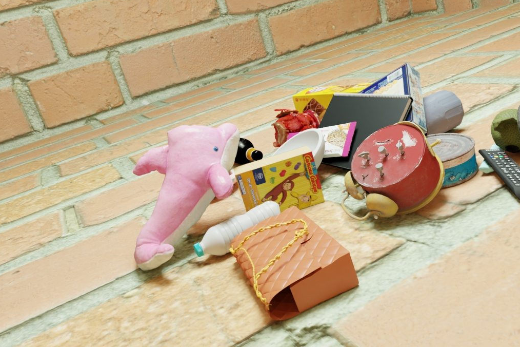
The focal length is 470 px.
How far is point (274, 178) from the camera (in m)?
0.744
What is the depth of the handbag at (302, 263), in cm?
58.2
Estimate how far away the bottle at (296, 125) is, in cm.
107.4
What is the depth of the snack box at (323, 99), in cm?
107.6
